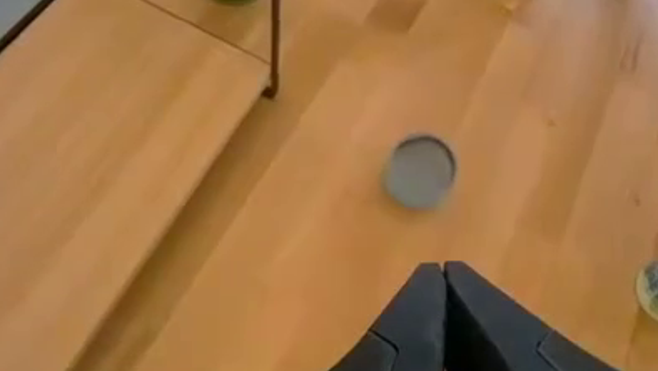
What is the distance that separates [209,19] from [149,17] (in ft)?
0.243

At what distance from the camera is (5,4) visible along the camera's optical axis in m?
1.550

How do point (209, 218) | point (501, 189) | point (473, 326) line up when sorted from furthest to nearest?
1. point (501, 189)
2. point (209, 218)
3. point (473, 326)

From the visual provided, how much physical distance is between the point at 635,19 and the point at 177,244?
1.951ft

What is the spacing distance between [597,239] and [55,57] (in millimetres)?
528

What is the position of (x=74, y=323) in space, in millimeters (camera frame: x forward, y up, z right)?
(406, -99, -181)

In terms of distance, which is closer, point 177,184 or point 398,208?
point 177,184

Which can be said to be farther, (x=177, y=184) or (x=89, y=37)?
(x=89, y=37)

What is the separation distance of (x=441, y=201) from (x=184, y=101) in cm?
25.2

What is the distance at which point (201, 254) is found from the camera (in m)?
0.478

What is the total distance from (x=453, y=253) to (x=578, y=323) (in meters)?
0.136

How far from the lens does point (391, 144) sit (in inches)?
21.13

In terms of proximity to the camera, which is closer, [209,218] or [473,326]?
[473,326]

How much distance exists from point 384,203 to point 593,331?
231 mm

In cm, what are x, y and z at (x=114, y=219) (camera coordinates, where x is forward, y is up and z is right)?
(43.7, -2.7, -16.5)

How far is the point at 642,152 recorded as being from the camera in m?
0.564

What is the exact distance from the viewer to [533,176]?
53.9cm

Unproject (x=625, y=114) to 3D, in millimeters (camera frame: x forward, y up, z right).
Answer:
(582, 81, 337)

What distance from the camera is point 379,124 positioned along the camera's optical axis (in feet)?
1.787

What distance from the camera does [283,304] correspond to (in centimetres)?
46.8

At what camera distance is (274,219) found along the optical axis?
49.6cm

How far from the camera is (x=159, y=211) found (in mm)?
443

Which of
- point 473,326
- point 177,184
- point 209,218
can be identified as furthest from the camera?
point 209,218
